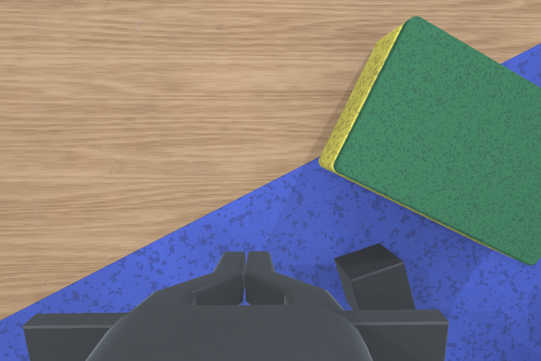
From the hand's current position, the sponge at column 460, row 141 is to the right.
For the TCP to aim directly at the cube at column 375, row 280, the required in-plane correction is 6.0 cm to the right and 1.3 cm down.
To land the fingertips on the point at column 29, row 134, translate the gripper 11.0 cm to the left, 5.4 cm up and 3.0 cm forward.
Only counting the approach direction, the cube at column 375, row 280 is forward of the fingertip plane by 1.3 cm.
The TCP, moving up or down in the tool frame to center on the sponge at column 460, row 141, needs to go 5.2 cm up.
